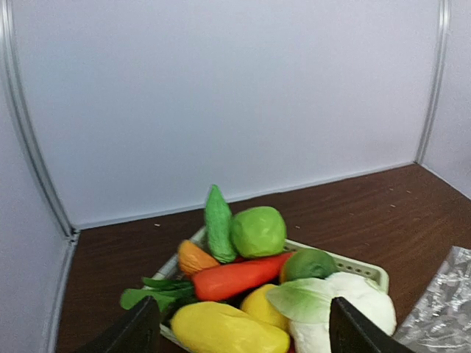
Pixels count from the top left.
Name the horizontal side of the gripper, as seen in the picture, where the basket seen at column 346, row 265 is.
Answer:
right
To end up at the basket seen at column 346, row 265, does the leaf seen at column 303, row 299 have to move farther from the camera or closer to it?
Answer:
farther
Would translating the gripper in the image's +x direction increase its horizontal distance from the leaf? Yes or no?
Answer:
No.
